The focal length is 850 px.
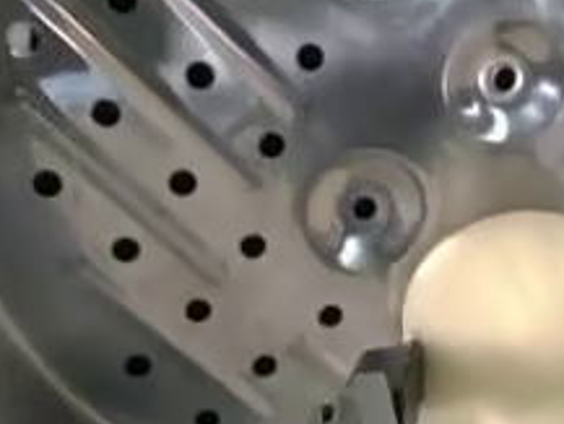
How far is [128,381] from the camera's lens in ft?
0.778

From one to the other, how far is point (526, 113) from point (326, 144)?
0.054 meters

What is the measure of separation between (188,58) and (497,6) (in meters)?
0.078

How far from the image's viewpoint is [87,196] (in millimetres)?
225

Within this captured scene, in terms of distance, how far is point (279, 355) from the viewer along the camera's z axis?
10.05 inches

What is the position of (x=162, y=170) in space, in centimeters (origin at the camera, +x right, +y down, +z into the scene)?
(-2.8, -1.1, 22.4)

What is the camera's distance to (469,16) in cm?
21.3

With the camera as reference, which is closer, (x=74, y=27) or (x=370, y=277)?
(x=74, y=27)

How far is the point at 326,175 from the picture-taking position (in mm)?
226

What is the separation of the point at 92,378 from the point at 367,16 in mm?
114

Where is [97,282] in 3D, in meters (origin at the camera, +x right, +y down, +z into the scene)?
(-0.043, 0.017, 0.230)

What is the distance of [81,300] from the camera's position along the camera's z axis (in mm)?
231

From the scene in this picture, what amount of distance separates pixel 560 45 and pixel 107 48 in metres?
0.113

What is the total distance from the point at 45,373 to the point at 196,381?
3.7cm

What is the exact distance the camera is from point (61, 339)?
0.231 metres

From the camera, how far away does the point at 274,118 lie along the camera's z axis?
221 mm

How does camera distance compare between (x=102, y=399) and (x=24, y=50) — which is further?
(x=102, y=399)

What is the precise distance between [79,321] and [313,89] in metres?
0.081

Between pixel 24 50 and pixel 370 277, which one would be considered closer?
pixel 24 50

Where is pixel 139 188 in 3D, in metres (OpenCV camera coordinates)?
(-0.033, -0.006, 0.225)

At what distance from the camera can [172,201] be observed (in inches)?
8.92
